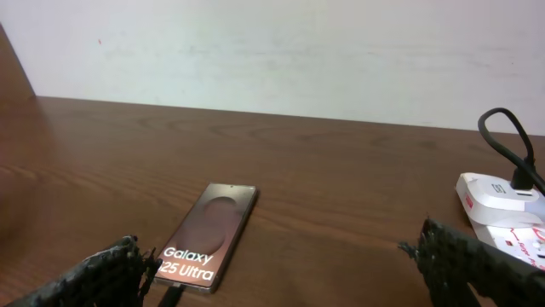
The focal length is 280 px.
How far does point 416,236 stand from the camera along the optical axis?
0.31 metres

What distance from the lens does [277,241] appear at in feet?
1.03

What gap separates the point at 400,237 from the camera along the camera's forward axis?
0.31m

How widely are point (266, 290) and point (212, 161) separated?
26.0 centimetres

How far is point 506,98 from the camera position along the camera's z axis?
1.589ft

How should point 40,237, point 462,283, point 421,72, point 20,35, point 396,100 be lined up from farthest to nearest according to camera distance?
1. point 20,35
2. point 396,100
3. point 421,72
4. point 40,237
5. point 462,283

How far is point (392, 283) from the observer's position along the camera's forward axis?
0.856ft

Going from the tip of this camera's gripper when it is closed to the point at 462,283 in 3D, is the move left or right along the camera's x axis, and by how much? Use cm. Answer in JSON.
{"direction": "right", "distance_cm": 4.8}

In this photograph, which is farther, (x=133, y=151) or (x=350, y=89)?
(x=350, y=89)

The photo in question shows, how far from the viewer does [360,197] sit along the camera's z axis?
37.3cm

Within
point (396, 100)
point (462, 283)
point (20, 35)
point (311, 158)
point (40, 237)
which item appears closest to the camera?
point (462, 283)

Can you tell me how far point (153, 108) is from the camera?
0.72 meters

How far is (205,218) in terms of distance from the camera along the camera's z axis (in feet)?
1.11

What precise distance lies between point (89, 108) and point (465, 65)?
2.869 ft

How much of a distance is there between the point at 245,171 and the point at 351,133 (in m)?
0.23

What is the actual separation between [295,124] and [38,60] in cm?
77.2

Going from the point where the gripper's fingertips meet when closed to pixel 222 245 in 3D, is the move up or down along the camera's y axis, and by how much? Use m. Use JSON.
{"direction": "down", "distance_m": 0.066}

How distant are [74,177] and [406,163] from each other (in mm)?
540

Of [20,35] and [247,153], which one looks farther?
[20,35]

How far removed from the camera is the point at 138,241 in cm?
32.5

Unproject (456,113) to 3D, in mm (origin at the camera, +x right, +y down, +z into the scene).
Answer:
(353, -73, 521)

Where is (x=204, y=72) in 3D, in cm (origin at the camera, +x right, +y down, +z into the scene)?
(-15.2, -18.6, 64.0)

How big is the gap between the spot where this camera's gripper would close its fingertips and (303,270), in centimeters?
20.6

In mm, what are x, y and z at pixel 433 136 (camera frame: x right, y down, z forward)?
(302, -28, 509)

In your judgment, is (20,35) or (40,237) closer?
(40,237)

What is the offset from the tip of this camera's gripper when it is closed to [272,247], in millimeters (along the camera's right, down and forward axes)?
(2, 71, 212)

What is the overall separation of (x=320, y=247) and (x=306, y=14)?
42.2 centimetres
